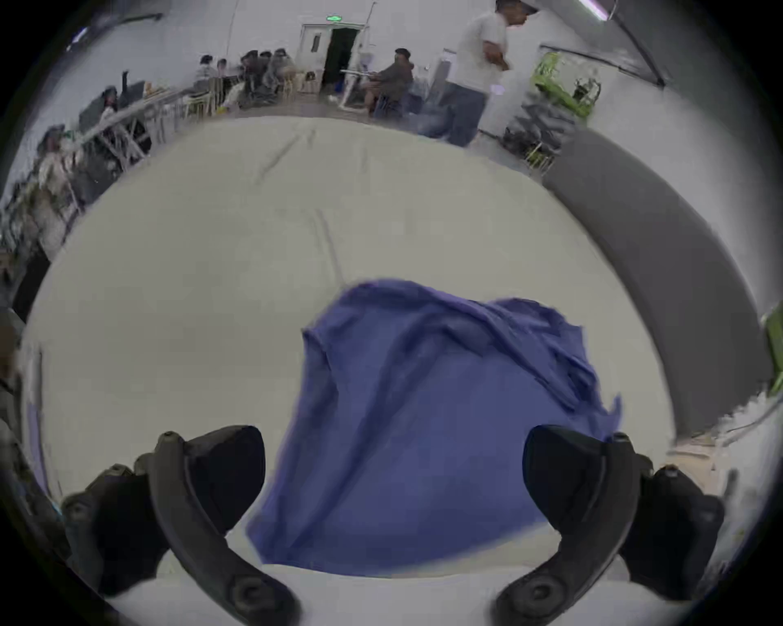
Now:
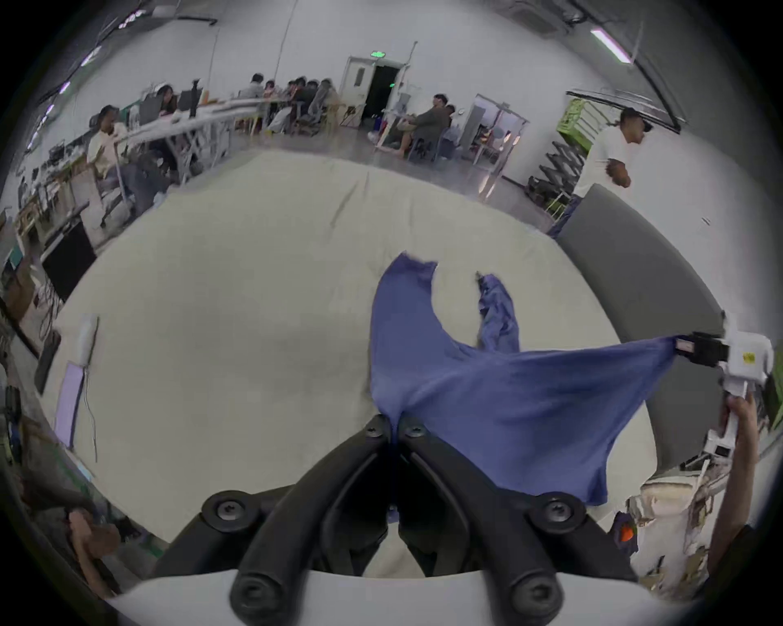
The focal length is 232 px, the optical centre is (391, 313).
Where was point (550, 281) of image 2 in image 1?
[543, 228]
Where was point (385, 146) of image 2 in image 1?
[348, 106]
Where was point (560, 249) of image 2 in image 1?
[549, 194]
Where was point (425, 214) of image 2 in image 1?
[383, 157]
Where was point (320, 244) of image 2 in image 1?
[240, 207]
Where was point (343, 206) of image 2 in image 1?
[279, 159]
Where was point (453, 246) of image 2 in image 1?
[420, 189]
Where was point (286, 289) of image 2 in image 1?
[190, 274]
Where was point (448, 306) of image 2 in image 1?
[415, 264]
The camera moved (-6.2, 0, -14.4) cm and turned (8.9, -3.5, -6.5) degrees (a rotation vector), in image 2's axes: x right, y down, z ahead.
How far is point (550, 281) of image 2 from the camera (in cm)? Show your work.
In image 1: (543, 228)
Lens distortion: too large to triangulate
Depth: about 79.0 cm
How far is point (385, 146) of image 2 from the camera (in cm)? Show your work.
In image 1: (348, 106)
Lens distortion: too large to triangulate
Depth: about 344.3 cm
